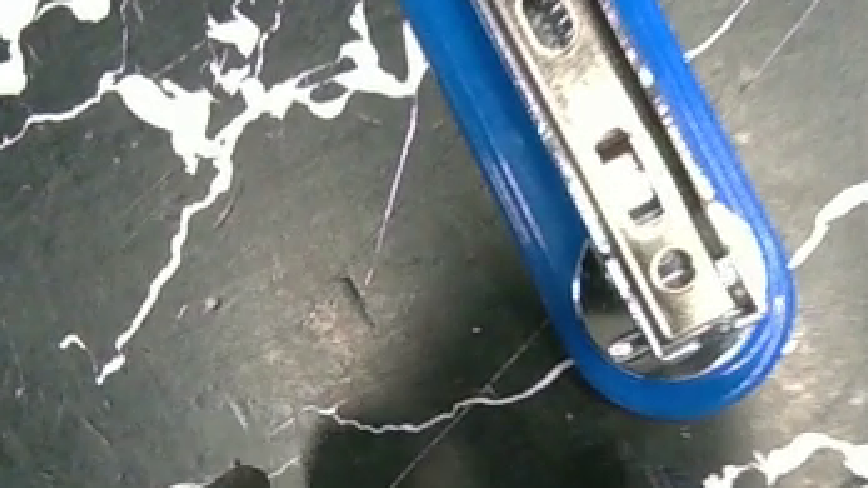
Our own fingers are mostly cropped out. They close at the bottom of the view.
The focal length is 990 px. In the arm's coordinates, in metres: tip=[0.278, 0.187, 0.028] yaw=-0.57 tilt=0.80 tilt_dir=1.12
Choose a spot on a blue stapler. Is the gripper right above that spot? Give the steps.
Blue stapler: at (659, 266)
Spot straight below the gripper: (463, 465)
Gap right in the image: about 0.030 m
Gap up in the image: about 0.032 m
Image right, in the arm's axes = (cos(yaw), sin(yaw)) = (cos(-0.57), sin(-0.57)) = (0.842, -0.540)
Image up, in the arm's axes = (-sin(yaw), cos(yaw)) = (0.540, 0.842)
Move = gap right * image right + gap up * image up = 0.030 * (0.842, -0.540) + 0.032 * (0.540, 0.842) = (0.043, 0.011) m
Target = tip + move = (0.278, 0.187) + (0.043, 0.011) = (0.321, 0.198) m
Distance to move = sqrt(0.043^2 + 0.011^2) = 0.044 m
Lined up (within 0.02 m)? 0.044 >= 0.02, so no
